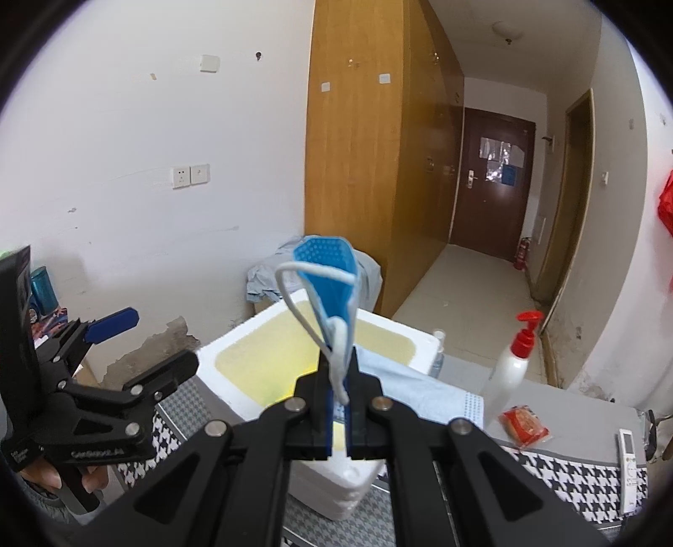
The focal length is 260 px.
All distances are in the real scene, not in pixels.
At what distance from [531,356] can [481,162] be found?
8.717 feet

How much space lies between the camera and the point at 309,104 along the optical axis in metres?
1.253

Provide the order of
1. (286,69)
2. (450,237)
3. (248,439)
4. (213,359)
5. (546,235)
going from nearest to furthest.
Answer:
(248,439)
(213,359)
(286,69)
(546,235)
(450,237)

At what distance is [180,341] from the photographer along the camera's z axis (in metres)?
1.065

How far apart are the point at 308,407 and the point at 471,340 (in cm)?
186.4

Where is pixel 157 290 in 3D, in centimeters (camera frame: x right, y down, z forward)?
(-76.2, 1.7, 90.3)

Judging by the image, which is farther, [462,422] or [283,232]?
[283,232]

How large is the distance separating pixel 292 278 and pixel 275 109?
908 millimetres

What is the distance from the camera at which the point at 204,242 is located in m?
1.054

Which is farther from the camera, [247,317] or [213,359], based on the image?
[247,317]

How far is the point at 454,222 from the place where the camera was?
3.371m

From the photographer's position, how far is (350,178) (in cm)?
133.5

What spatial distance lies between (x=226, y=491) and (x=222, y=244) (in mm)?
1243

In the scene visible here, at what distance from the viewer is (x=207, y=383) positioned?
0.178m

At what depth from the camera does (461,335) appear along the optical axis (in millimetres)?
1693

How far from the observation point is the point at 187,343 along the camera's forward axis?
3.629 feet

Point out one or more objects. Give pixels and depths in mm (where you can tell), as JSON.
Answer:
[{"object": "white remote", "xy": [629, 467]}, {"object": "pale blue towel", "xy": [421, 387], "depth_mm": 139}, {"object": "red packet", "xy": [524, 425], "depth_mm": 264}, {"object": "red cap", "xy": [522, 344], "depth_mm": 227}, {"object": "blue face mask", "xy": [332, 274], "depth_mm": 75}]

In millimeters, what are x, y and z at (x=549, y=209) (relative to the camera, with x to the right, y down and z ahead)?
(2341, -848, 2011)
